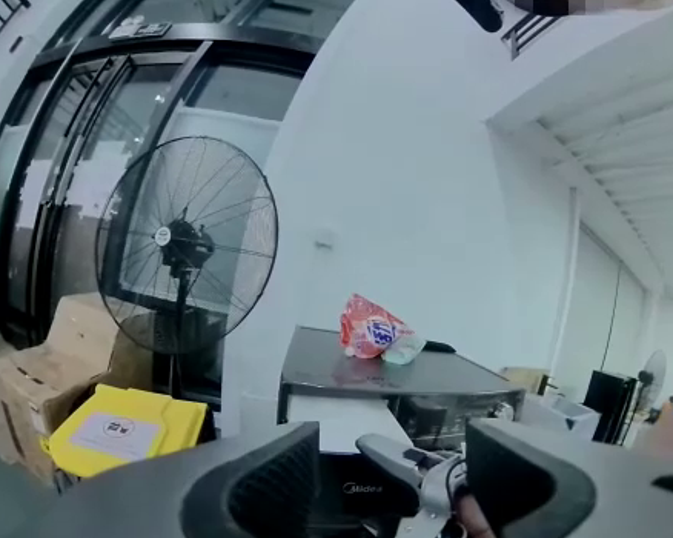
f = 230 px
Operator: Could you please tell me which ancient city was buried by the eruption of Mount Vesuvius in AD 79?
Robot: Pompeii, along with Herculaneum.
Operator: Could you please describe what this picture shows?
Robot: A gripper reaches toward a dark Midea appliance with a red plastic packet on top, in a white-walled room with a large black fan, a cardboard box and a yellow bin.
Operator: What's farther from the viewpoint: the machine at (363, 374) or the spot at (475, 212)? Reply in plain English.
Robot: The spot at (475, 212).
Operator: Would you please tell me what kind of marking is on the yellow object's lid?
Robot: It has a pale rectangular label with dark printing on it.
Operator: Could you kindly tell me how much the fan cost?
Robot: Sorry, the photo can't show that.
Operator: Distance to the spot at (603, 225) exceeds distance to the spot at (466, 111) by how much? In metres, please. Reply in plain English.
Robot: About 0.21 meters further away.
